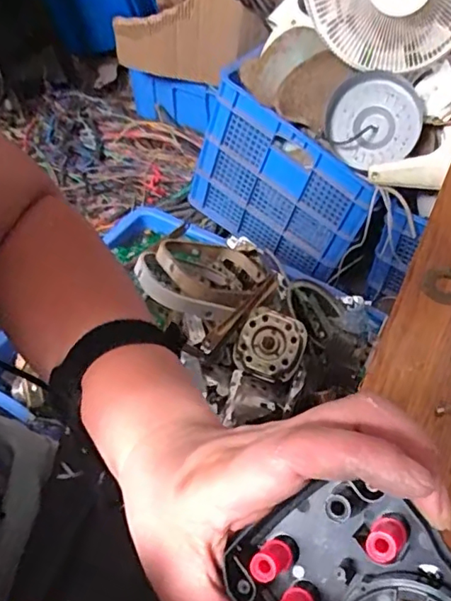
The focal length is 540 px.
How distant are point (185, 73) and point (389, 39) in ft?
2.003

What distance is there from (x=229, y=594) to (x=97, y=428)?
11.6cm

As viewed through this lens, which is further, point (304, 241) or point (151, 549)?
point (304, 241)

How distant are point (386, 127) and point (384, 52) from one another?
13.4 cm

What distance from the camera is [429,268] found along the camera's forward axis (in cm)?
46.9

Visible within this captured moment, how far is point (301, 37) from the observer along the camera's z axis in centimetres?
107.4

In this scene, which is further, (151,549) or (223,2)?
(223,2)

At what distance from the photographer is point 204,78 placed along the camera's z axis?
1.458 meters

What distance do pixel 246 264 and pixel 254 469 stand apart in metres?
0.721

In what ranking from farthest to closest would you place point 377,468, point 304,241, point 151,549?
1. point 304,241
2. point 151,549
3. point 377,468

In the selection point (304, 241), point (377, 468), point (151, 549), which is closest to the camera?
point (377, 468)

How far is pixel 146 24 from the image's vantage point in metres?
1.422

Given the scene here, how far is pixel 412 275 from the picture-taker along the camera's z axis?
0.467m

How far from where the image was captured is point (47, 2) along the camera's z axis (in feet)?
5.983

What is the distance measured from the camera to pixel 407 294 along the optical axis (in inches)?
17.96

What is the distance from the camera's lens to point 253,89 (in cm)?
113.3

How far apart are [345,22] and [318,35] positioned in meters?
0.055

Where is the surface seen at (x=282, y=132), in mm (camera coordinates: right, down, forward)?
(122, -334, 1112)

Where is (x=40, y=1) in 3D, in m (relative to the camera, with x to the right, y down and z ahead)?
(-0.540, -0.896, 1.823)

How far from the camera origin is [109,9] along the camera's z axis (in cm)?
178.8

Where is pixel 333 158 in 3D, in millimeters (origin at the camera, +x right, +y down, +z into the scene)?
(221, -277, 1078)

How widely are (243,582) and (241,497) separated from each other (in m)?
0.045
